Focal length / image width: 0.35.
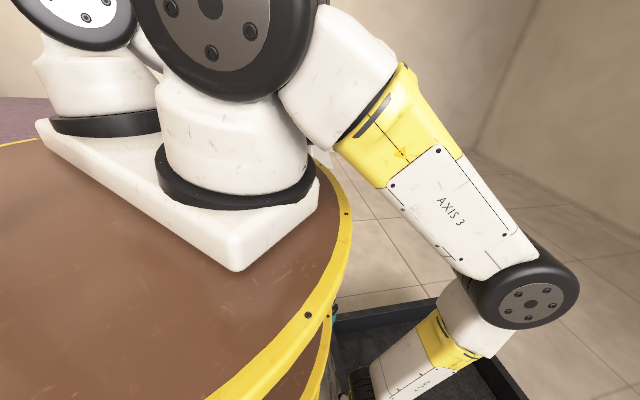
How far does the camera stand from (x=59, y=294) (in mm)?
187

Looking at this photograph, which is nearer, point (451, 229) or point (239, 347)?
point (239, 347)

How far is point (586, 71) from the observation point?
2.14 m

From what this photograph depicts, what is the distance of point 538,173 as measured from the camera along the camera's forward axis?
2.55 m

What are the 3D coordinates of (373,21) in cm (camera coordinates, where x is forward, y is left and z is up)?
(225.3, -49.4, 164.8)

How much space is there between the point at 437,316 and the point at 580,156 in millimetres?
2915

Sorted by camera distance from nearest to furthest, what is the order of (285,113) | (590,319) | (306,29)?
(306,29)
(285,113)
(590,319)

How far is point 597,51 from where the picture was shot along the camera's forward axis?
2.06 metres

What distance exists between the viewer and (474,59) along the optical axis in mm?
2660

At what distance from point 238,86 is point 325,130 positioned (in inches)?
2.81

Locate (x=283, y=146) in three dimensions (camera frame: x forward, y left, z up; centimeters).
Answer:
(21.6, 3.2, 4.7)

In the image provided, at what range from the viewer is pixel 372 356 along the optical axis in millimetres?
900

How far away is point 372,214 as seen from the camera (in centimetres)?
187.8

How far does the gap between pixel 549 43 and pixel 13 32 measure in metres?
4.55

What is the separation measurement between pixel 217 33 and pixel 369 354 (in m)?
1.04

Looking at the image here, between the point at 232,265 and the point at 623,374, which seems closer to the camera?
the point at 232,265

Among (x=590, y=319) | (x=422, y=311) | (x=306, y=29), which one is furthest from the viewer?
(x=590, y=319)

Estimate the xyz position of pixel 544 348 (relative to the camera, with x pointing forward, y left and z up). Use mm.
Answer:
(1104, -1016, -672)

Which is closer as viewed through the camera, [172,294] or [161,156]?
[172,294]

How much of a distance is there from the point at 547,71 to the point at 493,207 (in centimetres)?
330.1

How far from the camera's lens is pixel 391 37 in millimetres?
2359

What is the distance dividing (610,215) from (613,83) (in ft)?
3.54

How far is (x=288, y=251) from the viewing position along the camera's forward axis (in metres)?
0.25
